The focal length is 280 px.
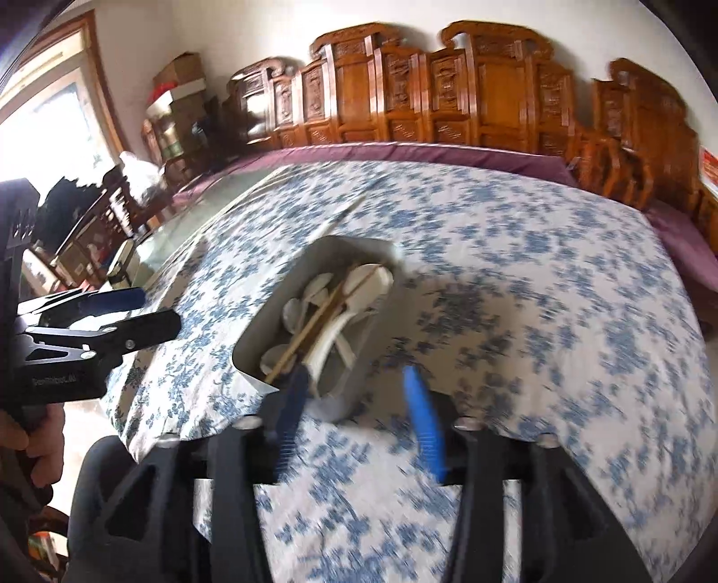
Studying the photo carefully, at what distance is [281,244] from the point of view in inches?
18.21

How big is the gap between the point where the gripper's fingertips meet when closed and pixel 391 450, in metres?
0.13

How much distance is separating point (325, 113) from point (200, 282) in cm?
126.8

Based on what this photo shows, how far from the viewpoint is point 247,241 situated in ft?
1.64

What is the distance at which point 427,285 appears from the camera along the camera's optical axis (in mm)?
339

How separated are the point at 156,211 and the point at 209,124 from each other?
681 mm

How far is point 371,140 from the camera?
4.032 feet

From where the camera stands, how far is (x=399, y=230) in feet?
1.42

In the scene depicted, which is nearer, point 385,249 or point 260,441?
point 260,441

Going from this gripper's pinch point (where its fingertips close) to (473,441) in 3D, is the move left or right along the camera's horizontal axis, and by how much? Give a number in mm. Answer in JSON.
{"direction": "right", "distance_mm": 31}

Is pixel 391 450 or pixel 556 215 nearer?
pixel 391 450

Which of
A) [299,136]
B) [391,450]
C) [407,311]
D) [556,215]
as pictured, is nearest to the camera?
[391,450]

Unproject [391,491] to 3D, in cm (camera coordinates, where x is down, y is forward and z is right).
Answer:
(15.6, 19.0, 2.9)

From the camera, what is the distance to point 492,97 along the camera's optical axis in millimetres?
847

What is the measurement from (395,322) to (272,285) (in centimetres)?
18.9

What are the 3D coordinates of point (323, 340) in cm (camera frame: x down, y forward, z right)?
(3.7, 26.9, -3.4)

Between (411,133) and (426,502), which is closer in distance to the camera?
(426,502)

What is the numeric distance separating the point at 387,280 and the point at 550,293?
21.6 centimetres

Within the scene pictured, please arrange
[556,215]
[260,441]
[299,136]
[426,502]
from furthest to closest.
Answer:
[299,136] → [556,215] → [426,502] → [260,441]

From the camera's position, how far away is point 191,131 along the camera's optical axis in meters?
1.38

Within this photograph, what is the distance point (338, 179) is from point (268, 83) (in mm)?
1306

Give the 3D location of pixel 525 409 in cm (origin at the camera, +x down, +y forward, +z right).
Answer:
(10.0, 21.1, 15.8)

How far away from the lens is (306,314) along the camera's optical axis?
1.045ft

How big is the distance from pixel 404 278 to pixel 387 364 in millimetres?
127

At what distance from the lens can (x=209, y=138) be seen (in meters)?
1.39

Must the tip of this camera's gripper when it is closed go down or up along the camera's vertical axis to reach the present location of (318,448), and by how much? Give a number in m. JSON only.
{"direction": "down", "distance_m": 0.097}

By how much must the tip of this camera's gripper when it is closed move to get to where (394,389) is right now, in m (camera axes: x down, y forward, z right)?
(0.046, 0.126, 0.035)
